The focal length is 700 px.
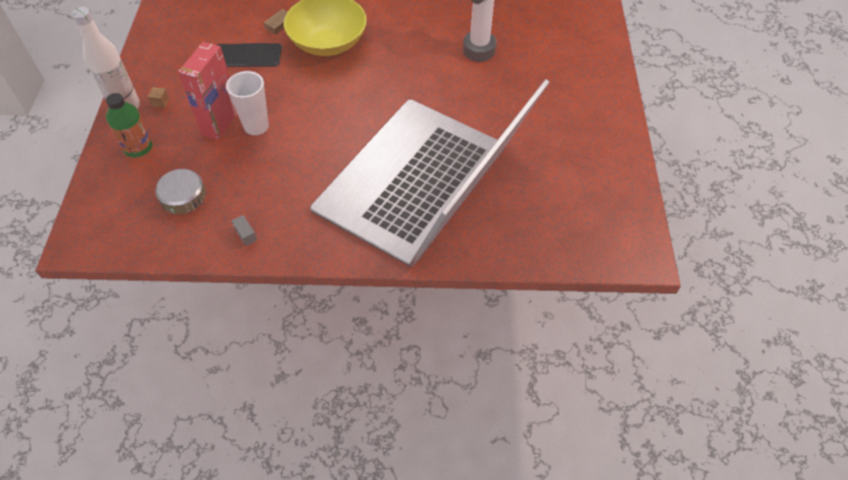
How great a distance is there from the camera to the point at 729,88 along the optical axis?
7.707ft

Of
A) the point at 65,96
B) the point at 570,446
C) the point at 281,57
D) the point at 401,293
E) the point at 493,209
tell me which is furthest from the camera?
the point at 65,96

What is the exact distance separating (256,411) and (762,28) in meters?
2.16

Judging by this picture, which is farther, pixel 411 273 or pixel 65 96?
pixel 65 96

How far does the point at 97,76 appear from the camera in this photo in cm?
135.0

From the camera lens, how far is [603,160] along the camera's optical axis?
137.6cm

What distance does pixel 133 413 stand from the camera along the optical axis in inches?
67.32

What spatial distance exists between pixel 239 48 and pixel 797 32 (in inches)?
79.30

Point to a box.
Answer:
(208, 90)

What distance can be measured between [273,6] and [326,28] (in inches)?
6.05

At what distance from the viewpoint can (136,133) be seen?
132.9 cm

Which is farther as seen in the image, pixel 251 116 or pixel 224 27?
pixel 224 27

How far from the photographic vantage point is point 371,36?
157.6 cm

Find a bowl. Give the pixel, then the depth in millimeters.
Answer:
(325, 25), 1587 millimeters

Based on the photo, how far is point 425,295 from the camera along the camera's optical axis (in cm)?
189.9

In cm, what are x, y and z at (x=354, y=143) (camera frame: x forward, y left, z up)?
(139.7, 13.8, 19.2)

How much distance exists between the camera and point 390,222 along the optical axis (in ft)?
4.18

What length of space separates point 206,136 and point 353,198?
0.34m

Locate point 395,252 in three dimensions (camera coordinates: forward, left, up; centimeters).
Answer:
(123.8, 5.0, -2.2)
